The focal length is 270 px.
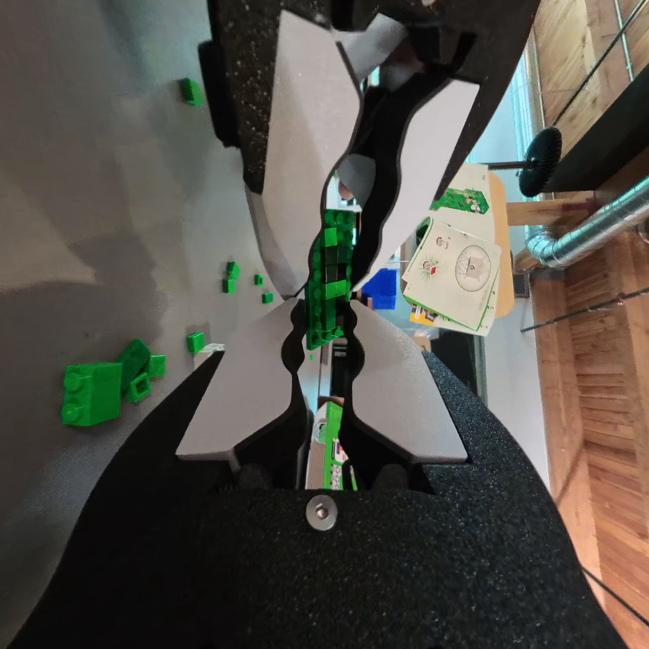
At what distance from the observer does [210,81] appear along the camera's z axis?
7.9cm

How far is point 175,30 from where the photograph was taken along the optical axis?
11.2 centimetres

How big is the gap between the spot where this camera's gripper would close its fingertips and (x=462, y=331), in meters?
0.454

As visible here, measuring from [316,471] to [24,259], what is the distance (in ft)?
1.212

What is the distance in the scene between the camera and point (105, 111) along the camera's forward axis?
8.4 centimetres

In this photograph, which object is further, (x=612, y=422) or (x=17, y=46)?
(x=612, y=422)

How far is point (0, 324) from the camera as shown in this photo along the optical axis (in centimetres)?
6.2

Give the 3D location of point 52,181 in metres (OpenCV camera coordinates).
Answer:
(-0.071, -0.037, 0.071)

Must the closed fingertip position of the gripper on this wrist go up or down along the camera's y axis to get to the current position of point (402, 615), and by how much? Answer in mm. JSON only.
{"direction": "down", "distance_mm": 51}

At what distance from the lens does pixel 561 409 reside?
3.353 m

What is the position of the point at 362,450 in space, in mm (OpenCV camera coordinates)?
(10, 33, 71)

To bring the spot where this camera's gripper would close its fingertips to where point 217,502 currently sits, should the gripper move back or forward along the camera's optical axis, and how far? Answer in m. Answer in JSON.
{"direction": "back", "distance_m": 0.093}

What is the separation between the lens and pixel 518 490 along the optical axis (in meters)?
0.056

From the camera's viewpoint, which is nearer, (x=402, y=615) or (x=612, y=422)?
(x=402, y=615)

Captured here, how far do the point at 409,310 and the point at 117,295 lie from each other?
13.811 feet

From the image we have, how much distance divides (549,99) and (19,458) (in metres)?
6.057

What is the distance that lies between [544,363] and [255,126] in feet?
14.715

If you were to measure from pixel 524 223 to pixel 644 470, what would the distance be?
2.347 m

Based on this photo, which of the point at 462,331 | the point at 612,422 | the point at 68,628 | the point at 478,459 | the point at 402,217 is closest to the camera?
the point at 68,628

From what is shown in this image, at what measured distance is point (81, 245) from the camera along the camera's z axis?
79mm

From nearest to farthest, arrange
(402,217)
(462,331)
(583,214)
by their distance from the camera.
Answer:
(402,217)
(462,331)
(583,214)

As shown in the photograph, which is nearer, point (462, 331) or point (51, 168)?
point (51, 168)

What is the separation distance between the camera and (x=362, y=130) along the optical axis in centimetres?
10.7

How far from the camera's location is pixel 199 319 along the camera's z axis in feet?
0.446

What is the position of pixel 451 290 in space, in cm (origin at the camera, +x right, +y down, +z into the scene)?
(23.1, -6.2, 49.4)

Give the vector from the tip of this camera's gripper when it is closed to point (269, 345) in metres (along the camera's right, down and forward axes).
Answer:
(-0.020, 0.017, -0.048)

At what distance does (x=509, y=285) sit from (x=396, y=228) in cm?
54.6
